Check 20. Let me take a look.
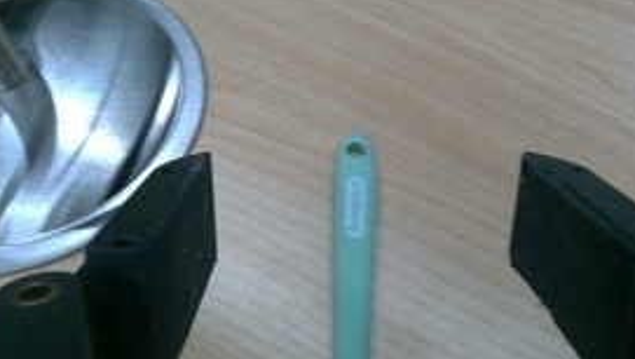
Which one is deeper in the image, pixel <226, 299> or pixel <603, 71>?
pixel <603, 71>
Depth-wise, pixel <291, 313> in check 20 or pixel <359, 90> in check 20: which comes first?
pixel <291, 313> in check 20
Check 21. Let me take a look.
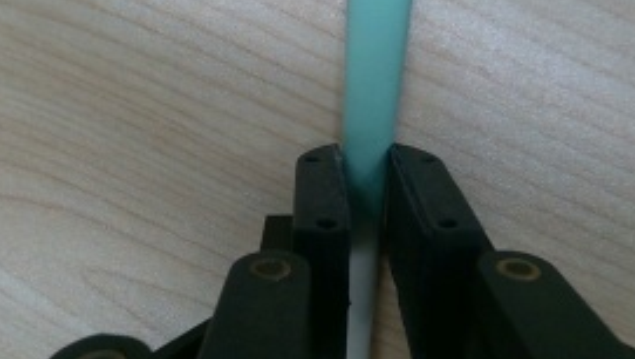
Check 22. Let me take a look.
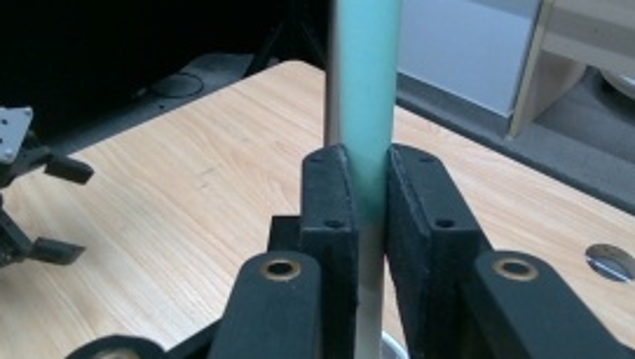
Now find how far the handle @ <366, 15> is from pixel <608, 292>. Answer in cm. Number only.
49.2
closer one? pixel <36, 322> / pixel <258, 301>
pixel <258, 301>
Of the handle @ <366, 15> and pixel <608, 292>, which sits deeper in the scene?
pixel <608, 292>
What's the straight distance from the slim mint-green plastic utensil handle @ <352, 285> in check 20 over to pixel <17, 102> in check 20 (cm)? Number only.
14.6
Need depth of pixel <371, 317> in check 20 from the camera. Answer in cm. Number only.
17.3
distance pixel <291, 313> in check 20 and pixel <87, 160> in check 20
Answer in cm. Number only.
9.8
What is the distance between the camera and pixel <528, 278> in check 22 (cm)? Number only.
6.8
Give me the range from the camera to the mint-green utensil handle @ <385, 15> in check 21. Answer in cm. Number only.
10.0
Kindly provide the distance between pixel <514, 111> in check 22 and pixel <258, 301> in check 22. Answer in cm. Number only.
178.6
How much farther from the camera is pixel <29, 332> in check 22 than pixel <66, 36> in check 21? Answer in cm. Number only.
33.1
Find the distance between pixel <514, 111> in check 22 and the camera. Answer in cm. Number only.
170.1
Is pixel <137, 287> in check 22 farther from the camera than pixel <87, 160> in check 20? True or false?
True.
